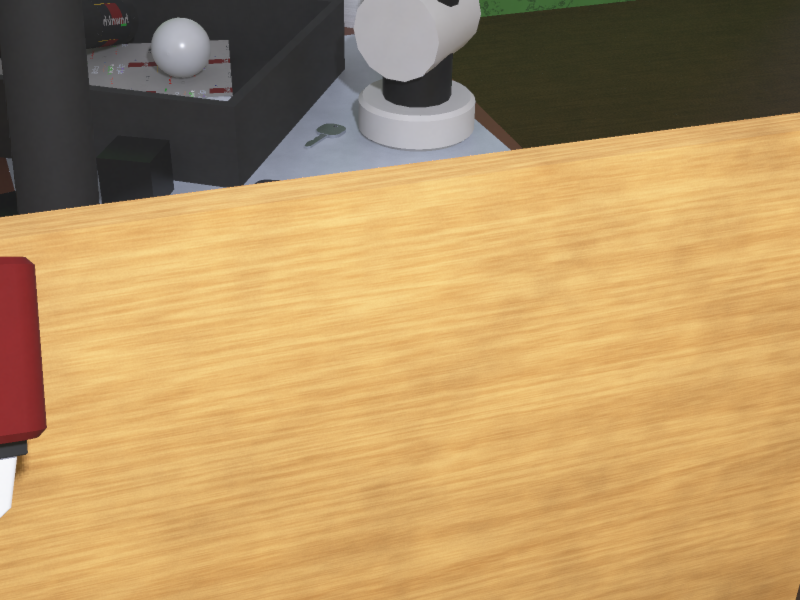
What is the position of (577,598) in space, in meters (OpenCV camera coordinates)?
(0.108, 0.181, 0.704)

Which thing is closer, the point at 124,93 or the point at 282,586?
the point at 282,586

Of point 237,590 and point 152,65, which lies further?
point 152,65

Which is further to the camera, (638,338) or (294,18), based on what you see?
(294,18)

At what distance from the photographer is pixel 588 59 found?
11.389 ft

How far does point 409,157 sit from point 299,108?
5.26 inches

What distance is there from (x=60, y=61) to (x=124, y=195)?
0.33 metres

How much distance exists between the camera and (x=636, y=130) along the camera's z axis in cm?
302.4

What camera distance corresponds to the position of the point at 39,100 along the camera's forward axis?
0.63m

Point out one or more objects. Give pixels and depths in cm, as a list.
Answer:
- key (326, 133): 108.3 cm

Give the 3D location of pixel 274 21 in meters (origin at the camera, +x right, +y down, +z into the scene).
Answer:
(-0.132, -0.293, 1.218)

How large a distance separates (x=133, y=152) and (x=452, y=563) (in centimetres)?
46.5

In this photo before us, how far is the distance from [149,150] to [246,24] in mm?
332

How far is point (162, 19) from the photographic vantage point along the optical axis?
1.25 metres

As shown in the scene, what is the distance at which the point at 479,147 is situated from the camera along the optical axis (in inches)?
42.04

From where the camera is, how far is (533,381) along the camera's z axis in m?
0.60

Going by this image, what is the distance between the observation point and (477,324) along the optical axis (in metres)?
0.57

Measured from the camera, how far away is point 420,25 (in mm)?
996
